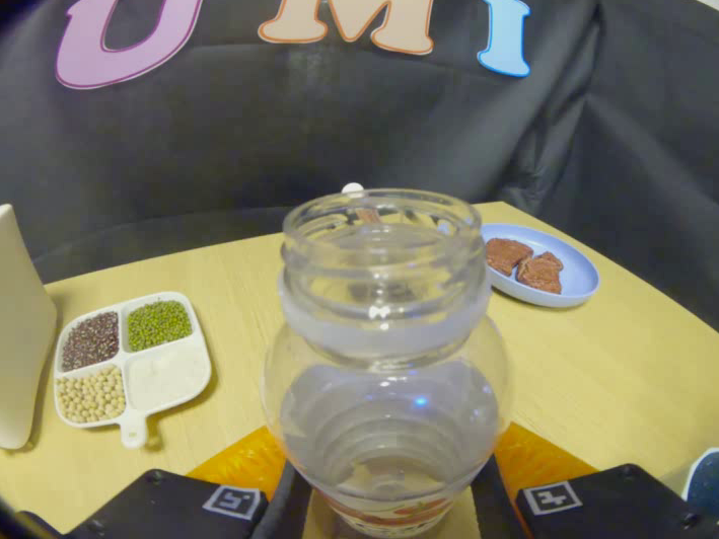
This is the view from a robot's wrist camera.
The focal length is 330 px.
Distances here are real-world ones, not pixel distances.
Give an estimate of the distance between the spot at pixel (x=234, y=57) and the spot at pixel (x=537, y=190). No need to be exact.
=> ~81cm
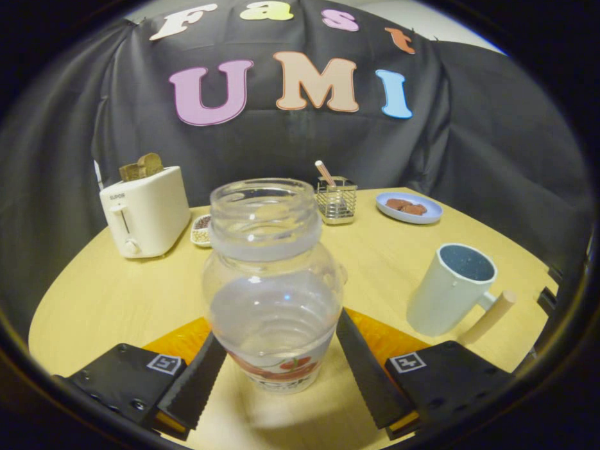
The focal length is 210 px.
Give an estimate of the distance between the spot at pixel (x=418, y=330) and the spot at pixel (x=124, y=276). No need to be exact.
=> ~46cm
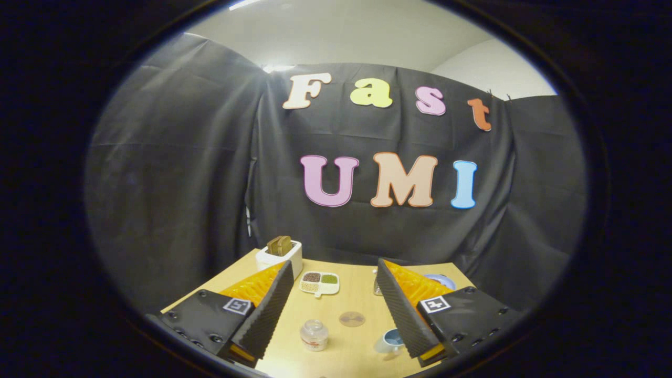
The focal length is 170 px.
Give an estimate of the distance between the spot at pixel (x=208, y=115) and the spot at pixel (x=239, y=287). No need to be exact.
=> ~97cm
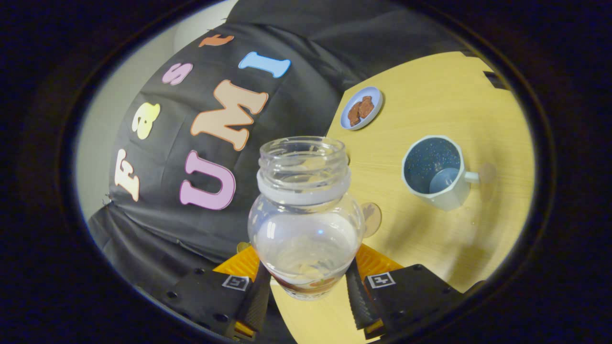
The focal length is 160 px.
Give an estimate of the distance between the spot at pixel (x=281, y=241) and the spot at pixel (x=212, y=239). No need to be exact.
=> ~89cm
